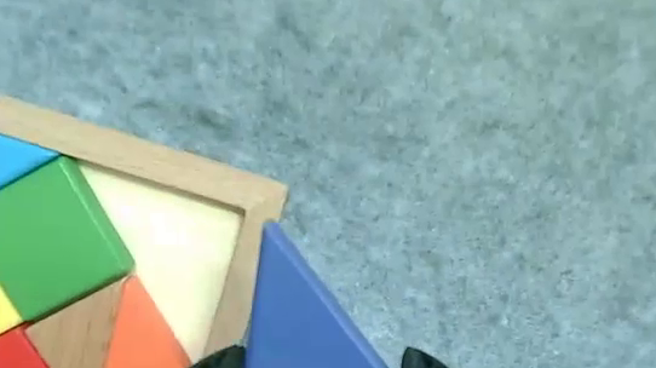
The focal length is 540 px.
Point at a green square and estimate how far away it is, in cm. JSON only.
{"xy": [42, 231], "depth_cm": 15.2}
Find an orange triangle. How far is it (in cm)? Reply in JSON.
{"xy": [141, 352], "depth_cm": 16.1}
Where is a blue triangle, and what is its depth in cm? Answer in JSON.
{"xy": [297, 333], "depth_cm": 10.7}
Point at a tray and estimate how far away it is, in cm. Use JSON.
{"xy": [145, 165], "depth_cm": 15.0}
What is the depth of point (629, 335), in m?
0.17
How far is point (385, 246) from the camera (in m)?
0.17
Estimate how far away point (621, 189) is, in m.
0.16
